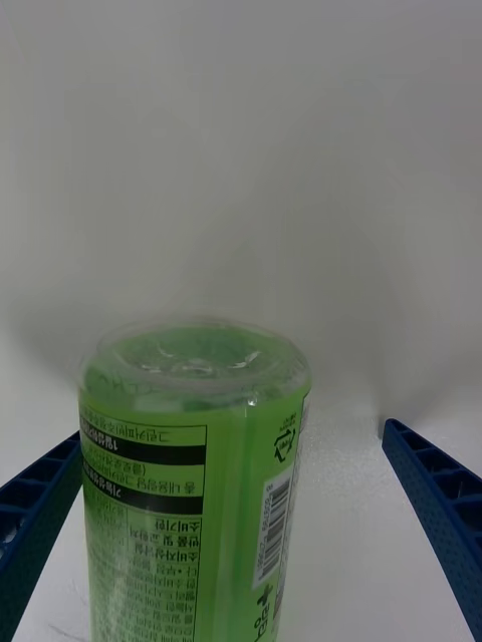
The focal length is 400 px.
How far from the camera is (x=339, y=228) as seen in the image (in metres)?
0.13

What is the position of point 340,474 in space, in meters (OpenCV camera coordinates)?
(0.040, 0.058, 0.150)

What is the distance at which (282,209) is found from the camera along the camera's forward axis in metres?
0.13

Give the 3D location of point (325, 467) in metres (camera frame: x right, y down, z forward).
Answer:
(0.034, 0.055, 0.151)

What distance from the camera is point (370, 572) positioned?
16.0 cm

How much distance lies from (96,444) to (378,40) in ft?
0.44

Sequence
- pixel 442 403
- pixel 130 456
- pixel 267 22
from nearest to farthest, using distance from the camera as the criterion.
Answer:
pixel 130 456 → pixel 267 22 → pixel 442 403

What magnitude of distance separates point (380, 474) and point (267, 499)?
72 millimetres

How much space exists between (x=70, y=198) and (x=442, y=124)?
12.2 centimetres

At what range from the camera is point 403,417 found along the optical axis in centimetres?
14.1

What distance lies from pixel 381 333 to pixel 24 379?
0.462 ft

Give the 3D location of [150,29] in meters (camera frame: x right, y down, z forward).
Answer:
(-0.027, -0.091, 0.120)

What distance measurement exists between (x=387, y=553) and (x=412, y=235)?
125 mm

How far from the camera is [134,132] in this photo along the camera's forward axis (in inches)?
5.08

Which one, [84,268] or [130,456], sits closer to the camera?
[130,456]

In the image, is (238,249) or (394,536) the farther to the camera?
(394,536)

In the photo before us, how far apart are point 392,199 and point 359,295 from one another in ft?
0.10

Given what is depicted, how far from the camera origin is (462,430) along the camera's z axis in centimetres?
13.9

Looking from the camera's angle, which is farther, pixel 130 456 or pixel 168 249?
pixel 168 249

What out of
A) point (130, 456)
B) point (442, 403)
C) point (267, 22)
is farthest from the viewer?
point (442, 403)

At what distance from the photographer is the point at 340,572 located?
16.3 cm

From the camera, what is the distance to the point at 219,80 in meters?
0.12

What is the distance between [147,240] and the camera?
0.453 ft
